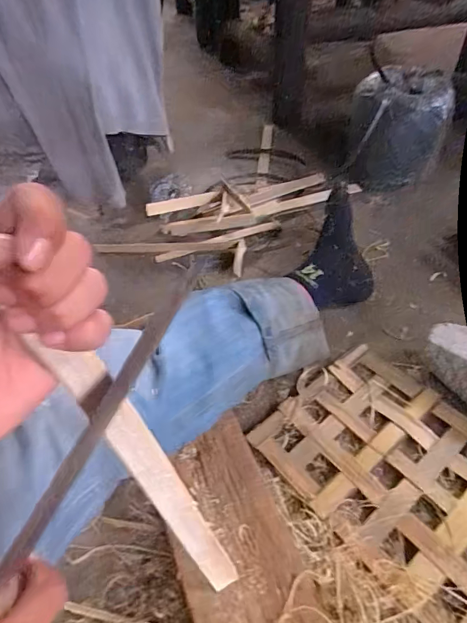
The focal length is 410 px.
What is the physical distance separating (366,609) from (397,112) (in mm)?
755

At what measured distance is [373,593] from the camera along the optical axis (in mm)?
379

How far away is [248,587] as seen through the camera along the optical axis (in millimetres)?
375

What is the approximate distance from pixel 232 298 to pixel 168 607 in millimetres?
323

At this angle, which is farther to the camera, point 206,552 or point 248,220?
point 248,220

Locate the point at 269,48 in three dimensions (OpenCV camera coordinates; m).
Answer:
(0.119, -0.871, 1.358)

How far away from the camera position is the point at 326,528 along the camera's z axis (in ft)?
1.41

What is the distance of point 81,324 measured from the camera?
0.20 m

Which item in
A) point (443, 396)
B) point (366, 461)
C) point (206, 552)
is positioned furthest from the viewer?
point (443, 396)

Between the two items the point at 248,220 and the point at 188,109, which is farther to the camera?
the point at 188,109

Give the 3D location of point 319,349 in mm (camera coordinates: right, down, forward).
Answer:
(120, 53, 569)

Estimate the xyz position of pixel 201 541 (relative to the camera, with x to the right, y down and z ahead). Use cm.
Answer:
(-2.5, 18.2, 32.5)

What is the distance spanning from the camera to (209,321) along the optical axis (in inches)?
18.61

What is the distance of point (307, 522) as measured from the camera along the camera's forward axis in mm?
436

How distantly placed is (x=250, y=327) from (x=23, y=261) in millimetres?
347

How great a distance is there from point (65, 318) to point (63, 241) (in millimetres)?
35

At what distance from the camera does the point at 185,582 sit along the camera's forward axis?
378mm

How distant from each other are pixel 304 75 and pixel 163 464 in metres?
1.41

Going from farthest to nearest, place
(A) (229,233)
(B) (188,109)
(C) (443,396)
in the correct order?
1. (B) (188,109)
2. (A) (229,233)
3. (C) (443,396)

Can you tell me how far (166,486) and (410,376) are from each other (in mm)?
395

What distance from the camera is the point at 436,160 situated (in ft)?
2.58

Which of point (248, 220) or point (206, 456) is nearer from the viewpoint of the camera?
point (206, 456)

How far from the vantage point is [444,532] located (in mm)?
426
